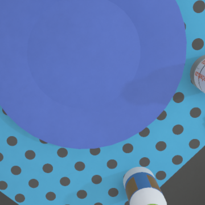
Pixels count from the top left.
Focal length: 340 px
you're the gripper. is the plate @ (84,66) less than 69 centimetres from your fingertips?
Yes.
